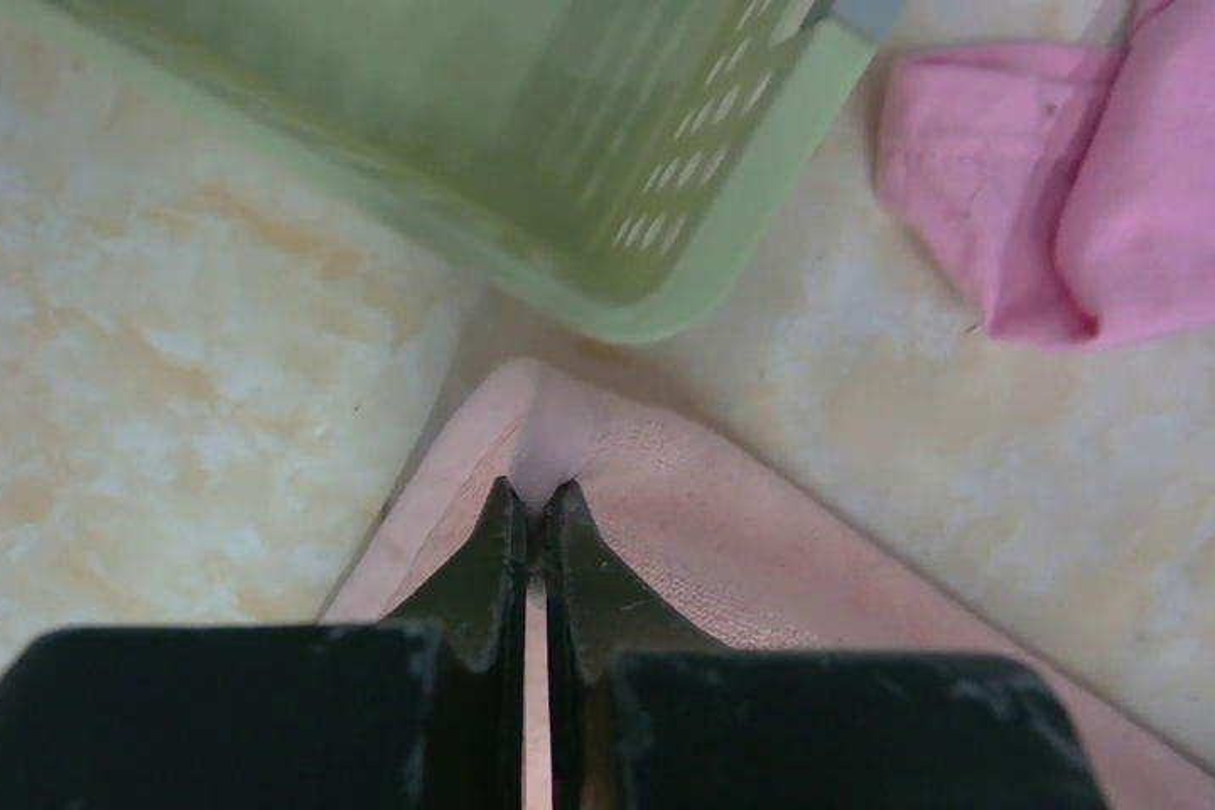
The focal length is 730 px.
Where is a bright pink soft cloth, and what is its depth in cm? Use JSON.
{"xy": [1062, 156], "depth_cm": 19.1}
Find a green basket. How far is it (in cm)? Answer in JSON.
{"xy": [574, 135], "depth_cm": 19.9}
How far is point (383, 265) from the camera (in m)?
0.21
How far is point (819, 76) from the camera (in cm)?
12.0
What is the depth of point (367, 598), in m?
0.23
